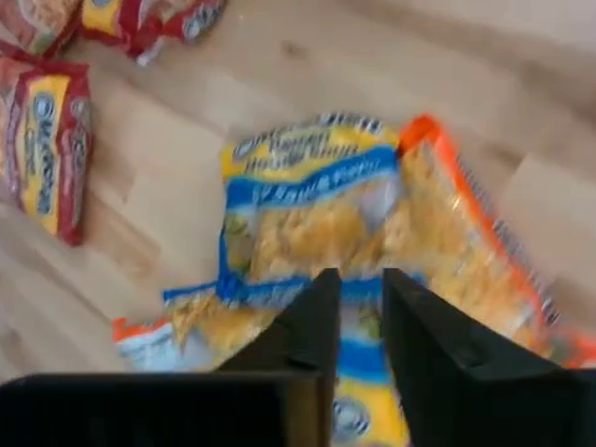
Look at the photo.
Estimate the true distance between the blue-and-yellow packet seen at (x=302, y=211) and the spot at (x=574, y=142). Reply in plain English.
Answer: roughly 138 millimeters
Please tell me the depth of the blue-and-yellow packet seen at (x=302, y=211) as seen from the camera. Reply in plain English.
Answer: Approximately 201 millimeters.
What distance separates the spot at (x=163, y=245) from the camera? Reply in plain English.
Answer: Depth: 318 millimeters.
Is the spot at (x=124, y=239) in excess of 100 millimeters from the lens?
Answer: Yes
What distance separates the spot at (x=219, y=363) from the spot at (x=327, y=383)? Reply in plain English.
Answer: About 163 millimeters.
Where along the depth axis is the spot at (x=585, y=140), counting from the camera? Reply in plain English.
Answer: Estimated at 184 millimeters.
